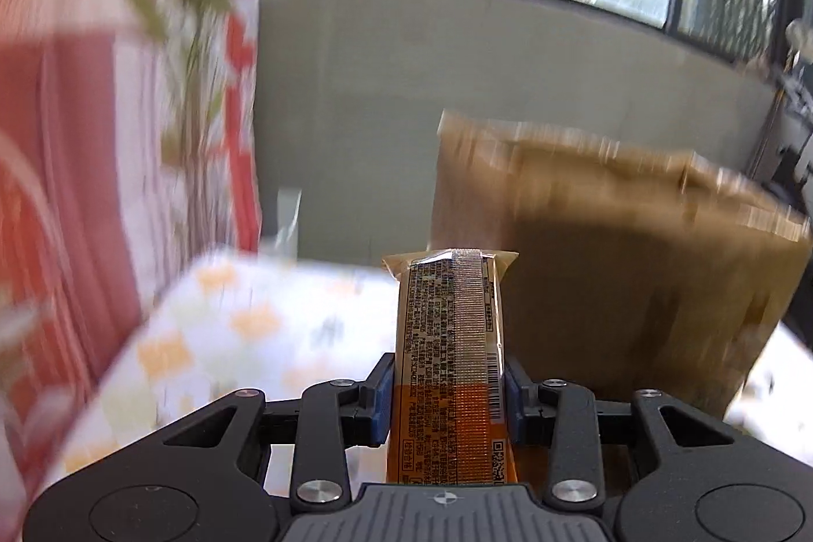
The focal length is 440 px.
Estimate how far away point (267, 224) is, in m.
1.139
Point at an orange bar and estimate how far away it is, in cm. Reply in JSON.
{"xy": [450, 362], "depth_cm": 12.4}
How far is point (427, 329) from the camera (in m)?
0.132
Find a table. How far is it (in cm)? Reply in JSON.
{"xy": [235, 333], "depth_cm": 41.7}
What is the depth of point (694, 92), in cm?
149.6
